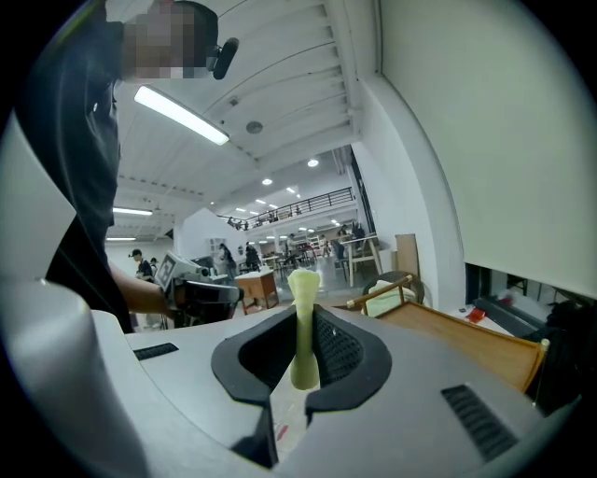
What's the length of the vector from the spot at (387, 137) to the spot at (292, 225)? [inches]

142.0 inches.

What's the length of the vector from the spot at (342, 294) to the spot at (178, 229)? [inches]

181.9 inches.

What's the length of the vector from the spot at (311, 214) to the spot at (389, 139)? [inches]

132.0 inches.

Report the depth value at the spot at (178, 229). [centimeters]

332.1 centimeters.

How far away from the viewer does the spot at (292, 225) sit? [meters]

4.392 meters.

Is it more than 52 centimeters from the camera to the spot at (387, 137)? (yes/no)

Yes.

